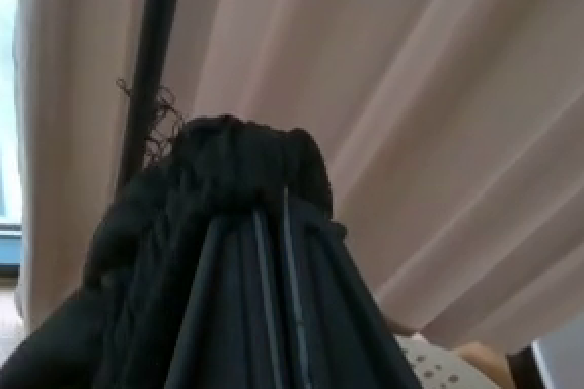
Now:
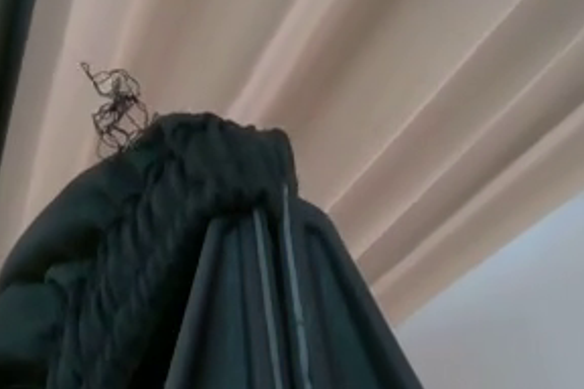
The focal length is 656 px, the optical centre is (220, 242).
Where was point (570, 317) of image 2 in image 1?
out of view
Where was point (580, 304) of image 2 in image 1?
out of view
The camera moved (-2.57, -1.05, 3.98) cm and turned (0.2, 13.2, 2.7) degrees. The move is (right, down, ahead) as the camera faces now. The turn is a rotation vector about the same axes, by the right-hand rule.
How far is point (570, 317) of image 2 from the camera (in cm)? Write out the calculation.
In image 1: out of view, so can't triangulate
Depth by eye ≈ 112.6 cm
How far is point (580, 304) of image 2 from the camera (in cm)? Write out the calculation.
In image 1: out of view, so can't triangulate
Depth by eye ≈ 110.7 cm
